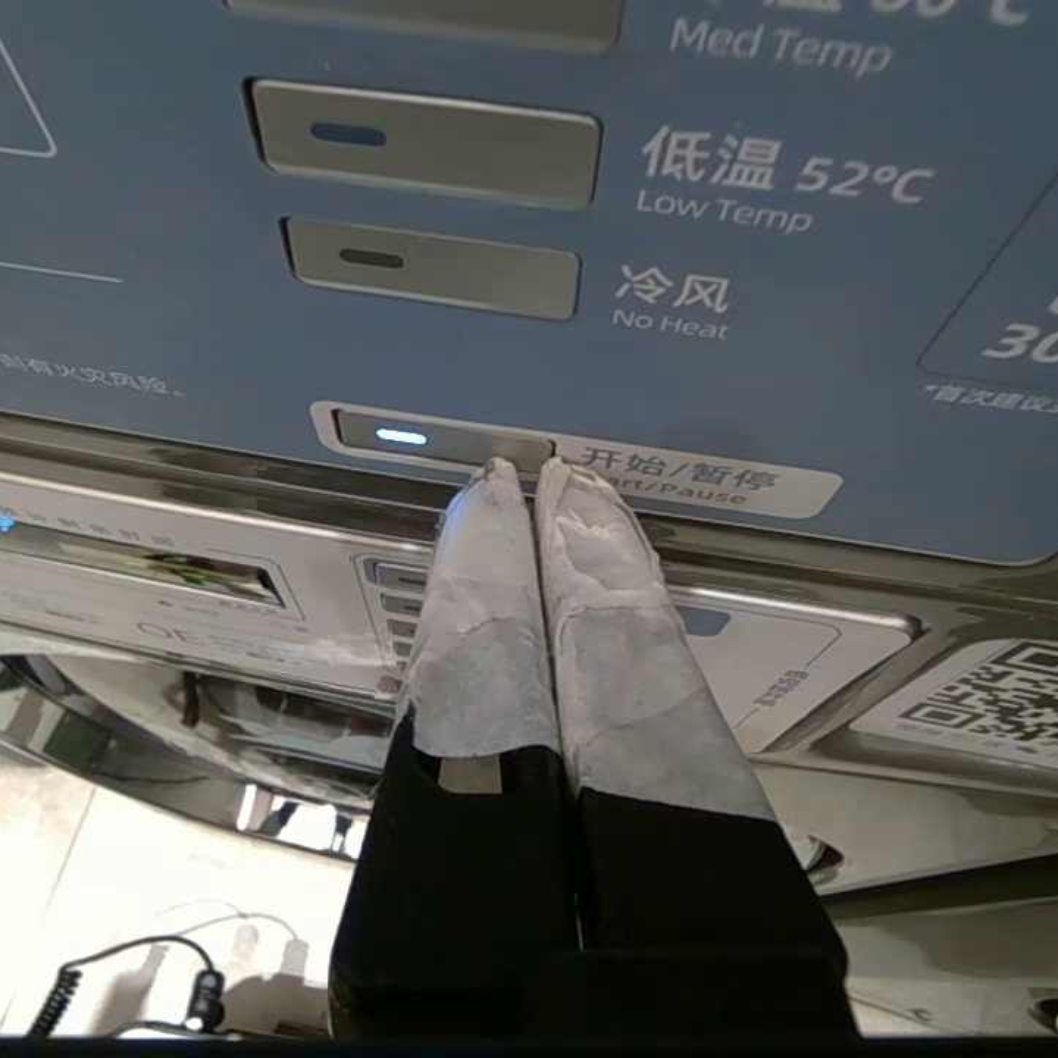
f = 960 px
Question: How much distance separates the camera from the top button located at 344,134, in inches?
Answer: Roughly 3.0 in from the viewpoint.

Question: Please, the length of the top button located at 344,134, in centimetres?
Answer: 2.7 cm end to end.

